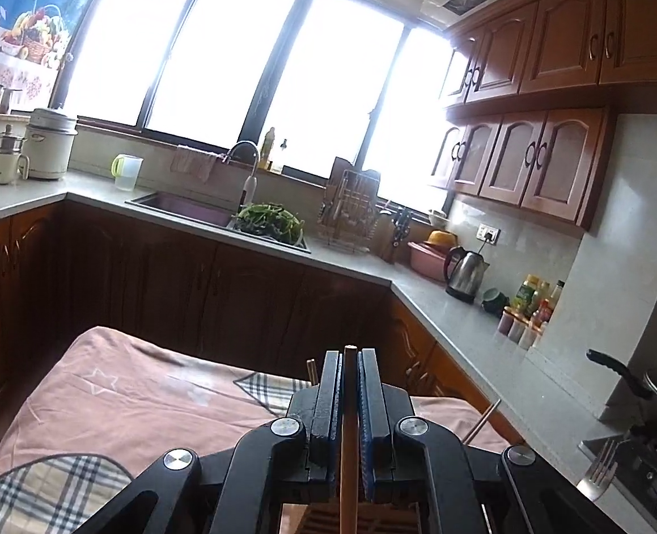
Is it the case that the point at (253, 176) lies farther from the camera than the point at (582, 512)? (yes/no) yes
Which one is closer to the lens, the point at (375, 449) or the point at (246, 209), in this image? the point at (375, 449)
Is the point at (454, 451) more in the foreground than the point at (202, 127)? (yes/no) yes
How far away does the point at (105, 482) sit from the point where this was shot? Roughly is fine. approximately 0.28m
If you measured straight from the point at (105, 482) to the point at (246, 209) with a ruler, what would you get? Roughly is fine. approximately 1.39m
How long would a straight line from the point at (253, 176) to the point at (202, 127) be? Roughly is fine. approximately 0.56m
